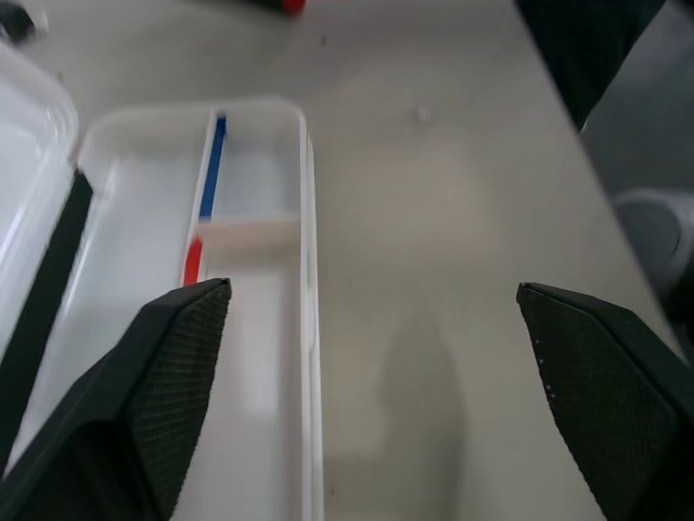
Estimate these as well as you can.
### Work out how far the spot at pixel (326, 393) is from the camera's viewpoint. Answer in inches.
5.0 in

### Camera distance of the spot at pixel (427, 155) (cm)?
17.5 cm

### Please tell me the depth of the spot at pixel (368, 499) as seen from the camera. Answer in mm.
111 mm

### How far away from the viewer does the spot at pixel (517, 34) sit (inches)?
8.5 in

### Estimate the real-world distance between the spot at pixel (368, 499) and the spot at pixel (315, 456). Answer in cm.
1.8 cm

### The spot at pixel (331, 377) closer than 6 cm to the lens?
no

